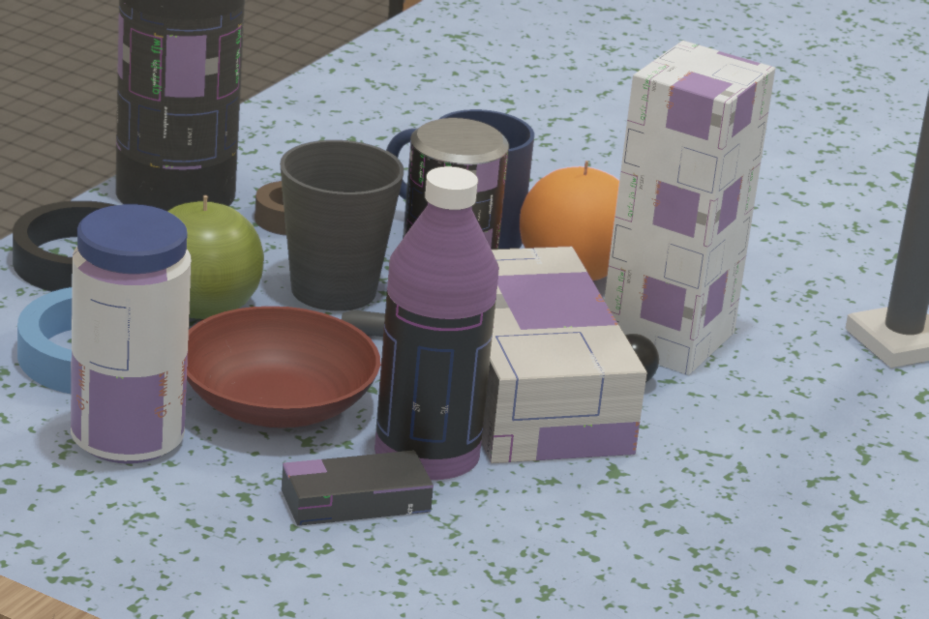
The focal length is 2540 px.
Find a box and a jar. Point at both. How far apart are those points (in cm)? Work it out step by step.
Box: at (687, 199), depth: about 163.8 cm
Jar: at (130, 333), depth: about 148.9 cm
Difference across the image: about 35.0 cm
Depth difference = 163.8 - 148.9 = 14.9 cm
Total distance = sqrt(difference across the image^2 + depth difference^2) = sqrt(35.0^2 + 14.9^2) = 38.0 cm
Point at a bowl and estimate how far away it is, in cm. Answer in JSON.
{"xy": [280, 365], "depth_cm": 164.8}
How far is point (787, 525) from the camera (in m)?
1.542
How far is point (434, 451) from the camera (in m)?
1.543
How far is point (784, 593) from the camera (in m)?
1.478
